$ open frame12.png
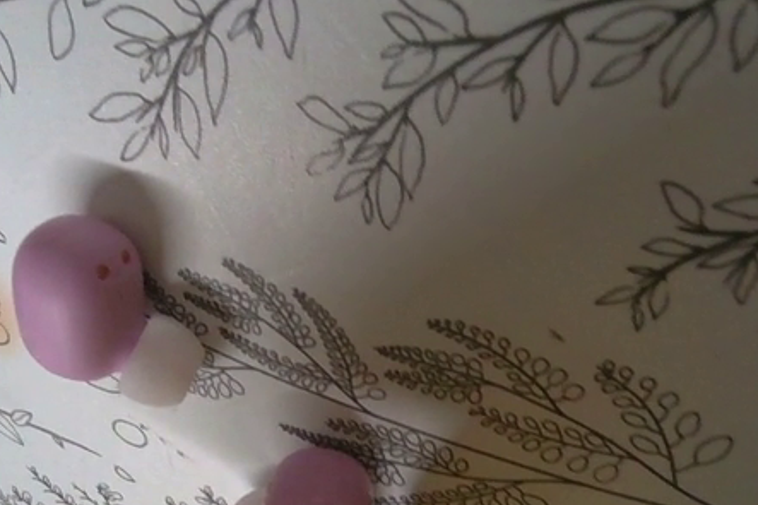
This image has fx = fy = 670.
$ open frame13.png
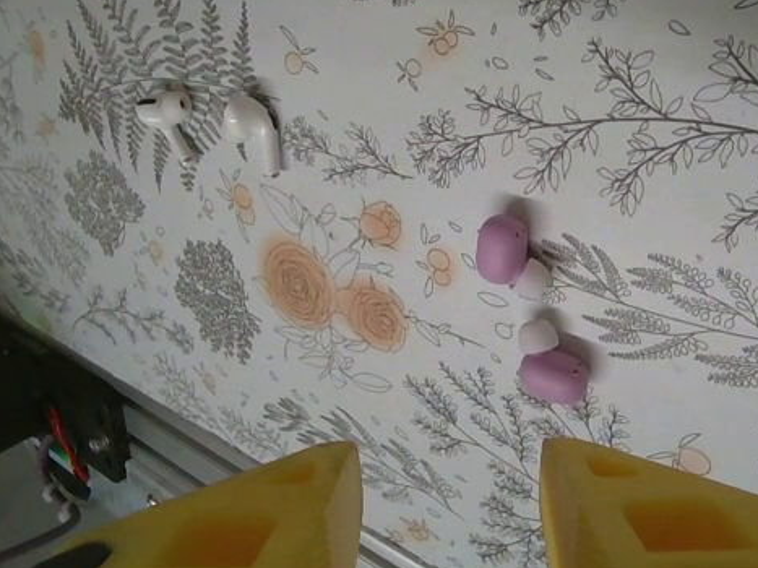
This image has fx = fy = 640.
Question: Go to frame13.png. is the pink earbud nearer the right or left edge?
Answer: right

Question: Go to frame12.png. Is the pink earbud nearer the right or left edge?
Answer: left

